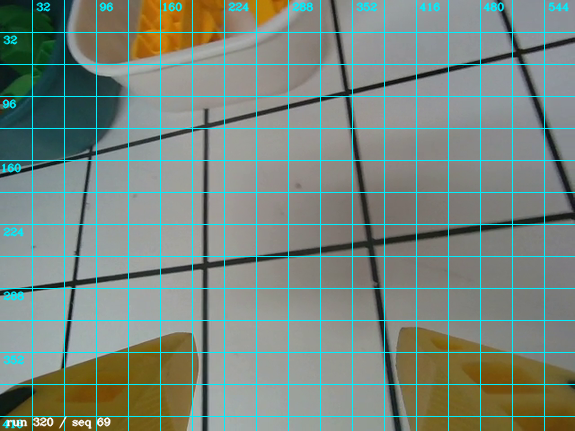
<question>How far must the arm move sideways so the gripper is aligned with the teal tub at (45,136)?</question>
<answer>Just about 6.6 in left.</answer>
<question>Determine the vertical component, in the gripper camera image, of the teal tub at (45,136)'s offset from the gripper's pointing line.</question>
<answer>Shift 0.6 in up to line up.</answer>
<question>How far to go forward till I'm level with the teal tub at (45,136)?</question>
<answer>Roughly 6.7 in.</answer>
